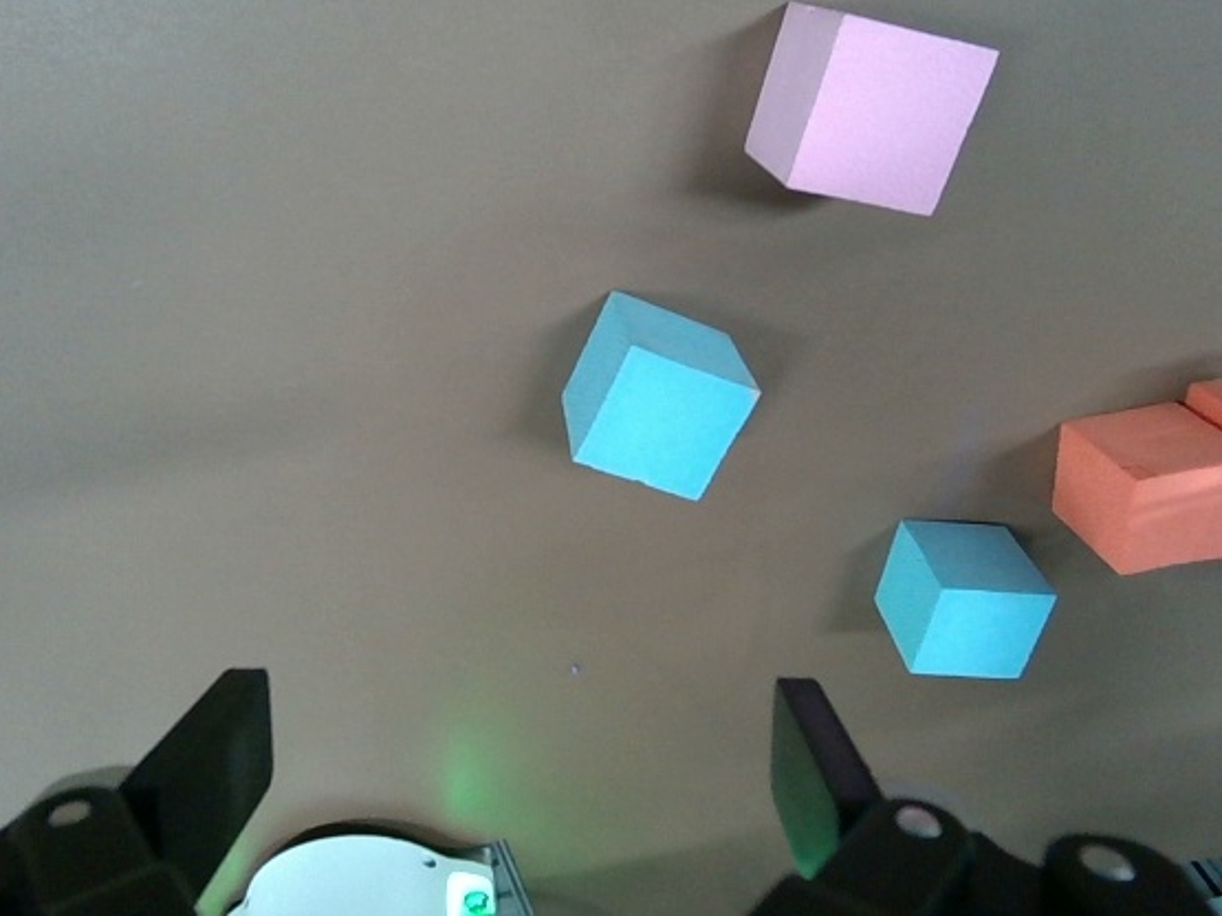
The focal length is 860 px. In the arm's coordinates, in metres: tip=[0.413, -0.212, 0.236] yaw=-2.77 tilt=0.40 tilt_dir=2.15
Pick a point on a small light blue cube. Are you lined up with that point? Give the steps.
Small light blue cube: pixel (661, 393)
Going straight down, the gripper lands at: (502, 284)
Gap right in the picture ≈ 0.062 m
Gap up in the picture ≈ -0.029 m
Picture right, in the arm's axes = (cos(yaw), sin(yaw)) = (cos(-2.77), sin(-2.77)) = (-0.932, -0.363)
Picture up, in the arm's axes = (-sin(yaw), cos(yaw)) = (0.363, -0.932)
Move = gap right × picture right + gap up × picture up = 0.062 × (-0.932, -0.363) + (-0.029) × (0.363, -0.932) = (-0.068, 0.005) m
Goal = tip + move = (0.413, -0.212) + (-0.068, 0.005) = (0.345, -0.207) m
Distance to move = √((-0.068)² + 0.005²) = 0.068 m
Lined up (within 0.02 m)? 0.068 ≥ 0.02, so no
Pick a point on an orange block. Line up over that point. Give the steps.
Orange block: pixel (1154, 487)
Going straight down, the gripper lands at: (502, 284)
Gap right in the picture ≈ 0.302 m
Gap up in the picture ≈ -0.098 m
Picture right, in the arm's axes = (cos(yaw), sin(yaw)) = (cos(-2.77), sin(-2.77)) = (-0.932, -0.363)
Picture up, in the arm's axes = (-sin(yaw), cos(yaw)) = (0.363, -0.932)
Move = gap right × picture right + gap up × picture up = 0.302 × (-0.932, -0.363) + (-0.098) × (0.363, -0.932) = (-0.317, -0.018) m
Goal = tip + move = (0.413, -0.212) + (-0.317, -0.018) = (0.096, -0.230) m
Distance to move = √((-0.317)² + (-0.018)²) = 0.318 m
Lined up before the move (within 0.02 m)? 0.318 ≥ 0.02, so no
